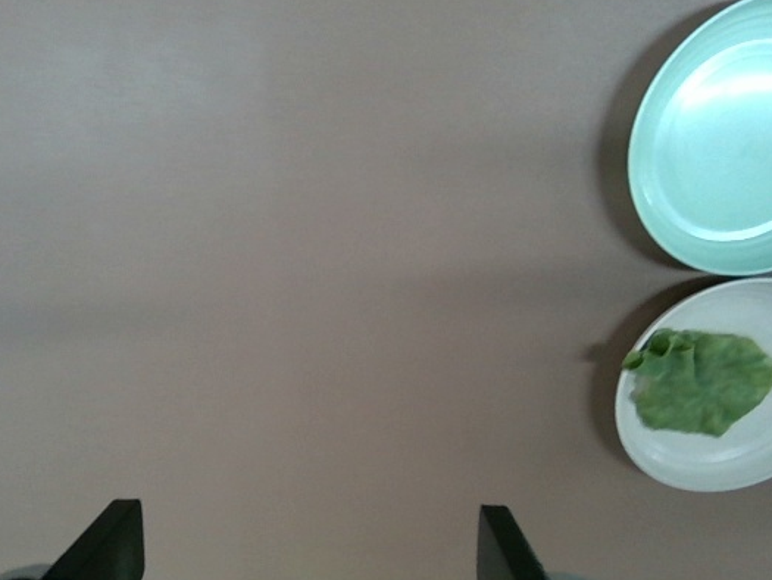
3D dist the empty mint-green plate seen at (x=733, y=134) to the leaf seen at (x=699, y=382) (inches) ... 8
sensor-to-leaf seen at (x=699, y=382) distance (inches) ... 19
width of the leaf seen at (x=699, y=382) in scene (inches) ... 5
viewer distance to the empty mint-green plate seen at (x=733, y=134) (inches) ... 17
